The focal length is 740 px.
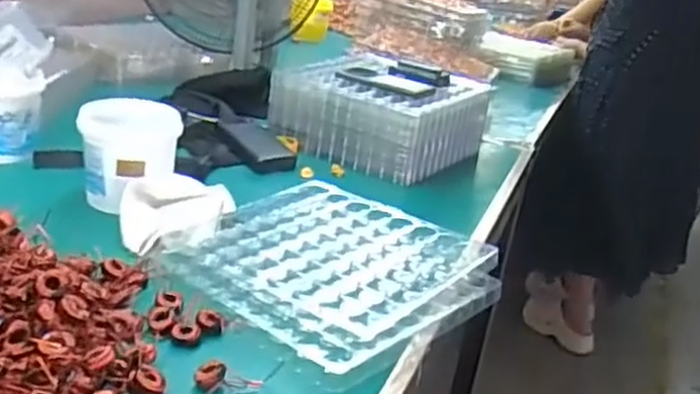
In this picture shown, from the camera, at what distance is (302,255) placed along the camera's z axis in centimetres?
84.5

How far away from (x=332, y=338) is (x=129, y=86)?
3.046 ft

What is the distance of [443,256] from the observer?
2.899 feet

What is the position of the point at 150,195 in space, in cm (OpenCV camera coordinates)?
(-24.8, -0.2, 92.3)

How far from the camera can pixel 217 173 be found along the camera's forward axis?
44.52 inches

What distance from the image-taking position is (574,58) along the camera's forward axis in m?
2.213

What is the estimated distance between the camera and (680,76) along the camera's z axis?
186.5 centimetres

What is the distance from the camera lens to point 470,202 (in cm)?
125.1

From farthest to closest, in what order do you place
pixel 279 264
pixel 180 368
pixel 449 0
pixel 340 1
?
1. pixel 340 1
2. pixel 449 0
3. pixel 279 264
4. pixel 180 368

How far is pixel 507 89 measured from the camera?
6.338 feet

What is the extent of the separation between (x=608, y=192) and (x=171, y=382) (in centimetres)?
164.7

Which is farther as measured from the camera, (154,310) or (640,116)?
(640,116)

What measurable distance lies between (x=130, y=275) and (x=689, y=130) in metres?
1.626

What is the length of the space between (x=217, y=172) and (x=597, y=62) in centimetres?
118.7

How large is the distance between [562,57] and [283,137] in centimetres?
121.3

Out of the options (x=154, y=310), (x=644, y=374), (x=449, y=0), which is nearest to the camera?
(x=154, y=310)

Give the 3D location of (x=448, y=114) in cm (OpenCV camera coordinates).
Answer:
(16.3, -13.6, 122.8)

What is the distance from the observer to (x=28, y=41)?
1.011 m

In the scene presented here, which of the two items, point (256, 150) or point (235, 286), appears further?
point (256, 150)

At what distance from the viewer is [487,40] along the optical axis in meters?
2.142

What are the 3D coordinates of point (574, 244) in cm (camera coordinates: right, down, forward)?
(64.2, 13.7, 212.2)

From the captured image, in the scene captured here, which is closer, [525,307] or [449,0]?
[449,0]

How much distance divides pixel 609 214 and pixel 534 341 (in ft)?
1.378
